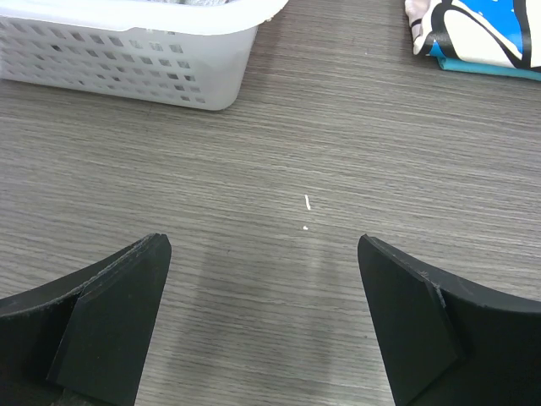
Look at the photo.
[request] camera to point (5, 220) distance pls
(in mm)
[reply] 202 millimeters.
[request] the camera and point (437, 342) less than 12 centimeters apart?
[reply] Yes.
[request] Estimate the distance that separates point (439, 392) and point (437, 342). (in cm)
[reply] 1.4 centimeters.
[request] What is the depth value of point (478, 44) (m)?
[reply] 0.234 meters.
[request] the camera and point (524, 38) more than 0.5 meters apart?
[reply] No.
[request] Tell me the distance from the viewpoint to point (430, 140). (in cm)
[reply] 23.5 centimeters.
